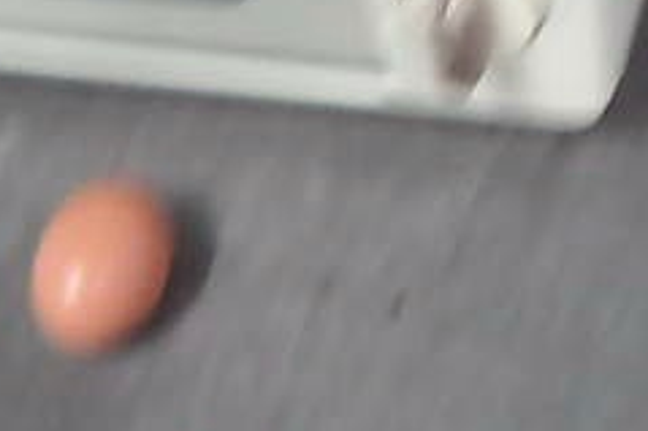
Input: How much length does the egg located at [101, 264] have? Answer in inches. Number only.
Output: 2.3
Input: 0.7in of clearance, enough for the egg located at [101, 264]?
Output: no
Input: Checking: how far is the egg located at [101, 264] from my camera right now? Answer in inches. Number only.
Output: 14.8
